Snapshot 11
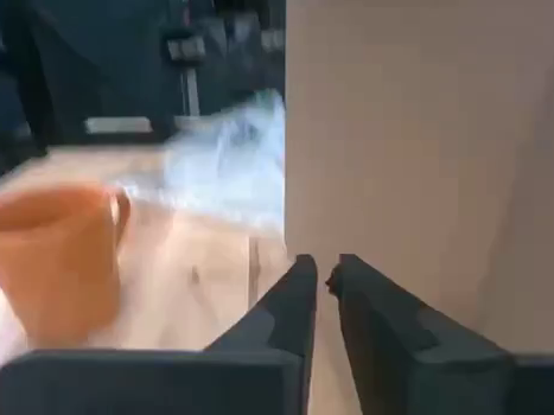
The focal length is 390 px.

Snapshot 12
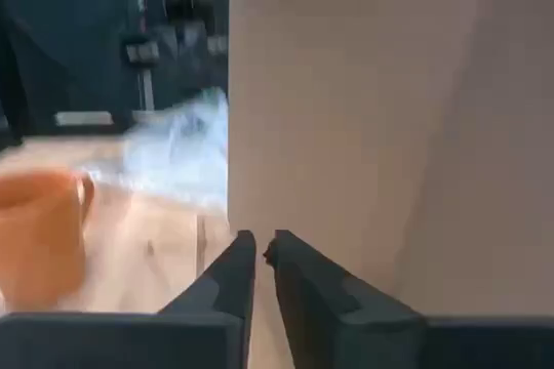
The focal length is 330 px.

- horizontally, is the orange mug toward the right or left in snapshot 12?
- left
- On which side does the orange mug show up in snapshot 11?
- left
